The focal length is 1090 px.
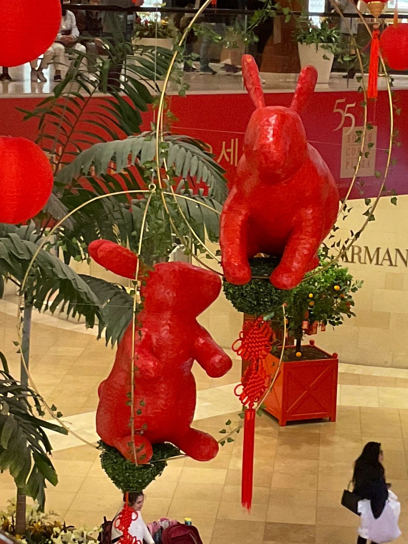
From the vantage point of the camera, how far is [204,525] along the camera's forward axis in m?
9.09

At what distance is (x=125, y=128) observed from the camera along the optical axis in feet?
19.5

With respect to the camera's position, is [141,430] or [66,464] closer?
[141,430]

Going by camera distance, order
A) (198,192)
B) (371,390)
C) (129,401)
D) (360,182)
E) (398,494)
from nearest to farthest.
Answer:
1. (129,401)
2. (360,182)
3. (198,192)
4. (398,494)
5. (371,390)

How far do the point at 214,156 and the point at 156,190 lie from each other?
1.69m

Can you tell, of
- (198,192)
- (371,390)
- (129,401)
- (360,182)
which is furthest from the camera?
(371,390)

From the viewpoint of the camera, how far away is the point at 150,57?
5.18 metres

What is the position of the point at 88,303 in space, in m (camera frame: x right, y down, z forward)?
(-0.40, 0.11, 3.80)

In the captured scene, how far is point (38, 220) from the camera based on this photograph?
5.31 metres

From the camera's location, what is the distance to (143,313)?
122 inches

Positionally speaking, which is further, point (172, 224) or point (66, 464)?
point (66, 464)

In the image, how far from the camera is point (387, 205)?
1284cm

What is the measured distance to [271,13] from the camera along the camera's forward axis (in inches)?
132

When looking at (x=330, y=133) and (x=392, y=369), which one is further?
(x=392, y=369)

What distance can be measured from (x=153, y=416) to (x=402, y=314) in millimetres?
10693

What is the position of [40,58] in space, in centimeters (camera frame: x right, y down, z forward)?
(-127, -165, 850)

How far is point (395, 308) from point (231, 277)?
11.0m

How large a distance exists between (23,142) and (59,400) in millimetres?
6693

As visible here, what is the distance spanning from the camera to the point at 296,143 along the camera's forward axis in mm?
2626

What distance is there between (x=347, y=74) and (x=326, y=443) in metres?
7.36

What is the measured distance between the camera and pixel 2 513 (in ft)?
22.9

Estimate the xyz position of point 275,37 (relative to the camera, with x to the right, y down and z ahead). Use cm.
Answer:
(25, -81, 376)

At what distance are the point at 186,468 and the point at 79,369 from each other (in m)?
1.44
